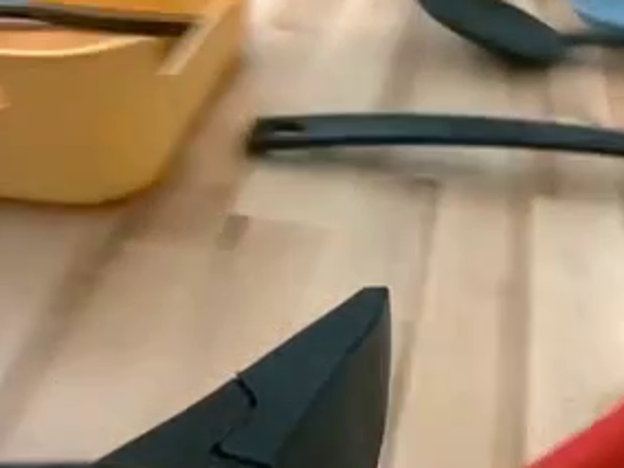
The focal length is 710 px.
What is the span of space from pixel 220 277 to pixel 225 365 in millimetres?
41

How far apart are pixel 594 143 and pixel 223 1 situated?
7.49 inches

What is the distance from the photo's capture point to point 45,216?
0.32 metres

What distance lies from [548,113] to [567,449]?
0.711 ft

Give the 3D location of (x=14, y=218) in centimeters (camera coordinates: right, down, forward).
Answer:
(-11.9, -0.7, 32.2)

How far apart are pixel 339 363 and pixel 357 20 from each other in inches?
15.70

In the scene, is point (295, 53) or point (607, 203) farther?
point (295, 53)

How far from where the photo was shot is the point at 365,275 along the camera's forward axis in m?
0.29

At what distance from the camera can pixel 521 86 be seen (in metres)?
0.39

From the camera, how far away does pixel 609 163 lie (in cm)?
34.1

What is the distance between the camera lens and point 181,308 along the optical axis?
28.4 cm

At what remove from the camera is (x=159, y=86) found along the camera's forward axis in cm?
30.6

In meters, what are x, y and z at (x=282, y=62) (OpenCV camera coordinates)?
(-0.015, -0.098, 0.413)

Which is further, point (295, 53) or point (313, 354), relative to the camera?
point (295, 53)

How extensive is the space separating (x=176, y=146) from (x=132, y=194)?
0.04 meters

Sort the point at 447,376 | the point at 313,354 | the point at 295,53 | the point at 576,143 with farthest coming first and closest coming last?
the point at 295,53
the point at 576,143
the point at 447,376
the point at 313,354

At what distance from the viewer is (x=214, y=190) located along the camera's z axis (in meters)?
0.33

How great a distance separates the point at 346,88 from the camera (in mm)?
392

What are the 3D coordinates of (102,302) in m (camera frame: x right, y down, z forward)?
(-0.076, 0.025, 0.290)

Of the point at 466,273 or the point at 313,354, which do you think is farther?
the point at 466,273

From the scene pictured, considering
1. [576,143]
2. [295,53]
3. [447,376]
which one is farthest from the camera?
[295,53]

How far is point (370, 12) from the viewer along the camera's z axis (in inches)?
18.03

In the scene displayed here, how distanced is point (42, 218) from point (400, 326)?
0.16 metres
